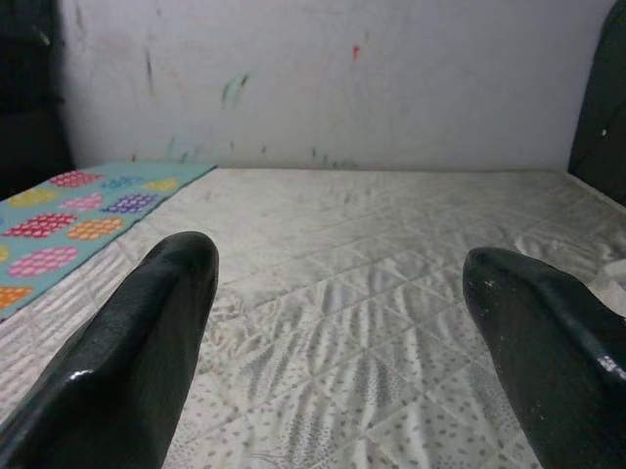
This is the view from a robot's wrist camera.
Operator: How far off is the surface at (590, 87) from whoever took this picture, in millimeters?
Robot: 1118 millimeters
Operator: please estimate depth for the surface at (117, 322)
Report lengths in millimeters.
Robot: 63 millimeters
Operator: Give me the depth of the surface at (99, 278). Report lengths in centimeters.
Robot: 74.8 centimeters
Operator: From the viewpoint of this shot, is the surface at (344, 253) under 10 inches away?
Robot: no
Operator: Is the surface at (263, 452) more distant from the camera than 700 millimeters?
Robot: no
